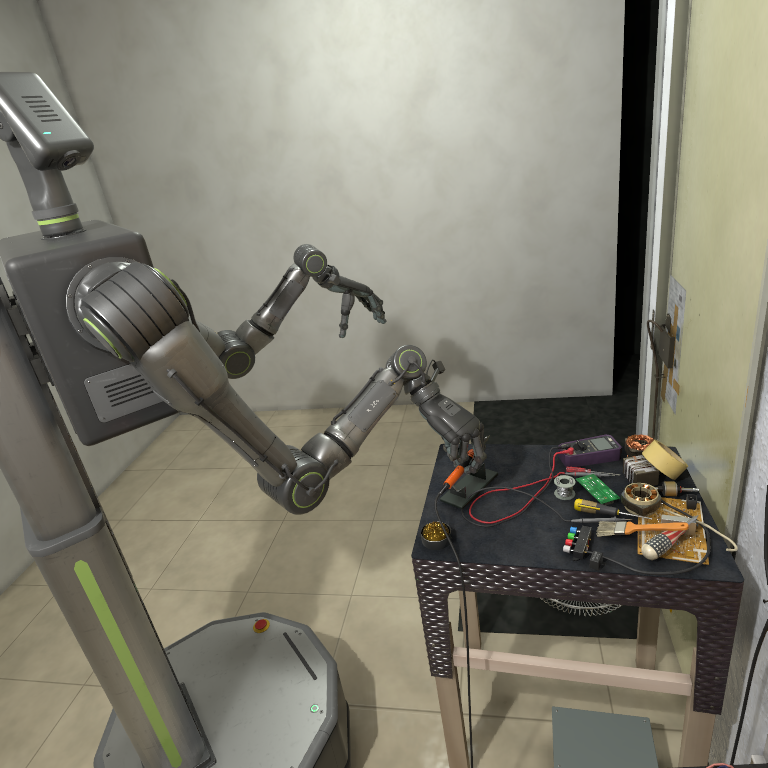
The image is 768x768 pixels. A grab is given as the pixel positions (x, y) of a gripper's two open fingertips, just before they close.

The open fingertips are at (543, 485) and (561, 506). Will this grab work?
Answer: No

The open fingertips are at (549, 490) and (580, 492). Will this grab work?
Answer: Yes

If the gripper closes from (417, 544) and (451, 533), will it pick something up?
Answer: Yes

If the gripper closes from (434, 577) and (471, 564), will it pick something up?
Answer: No

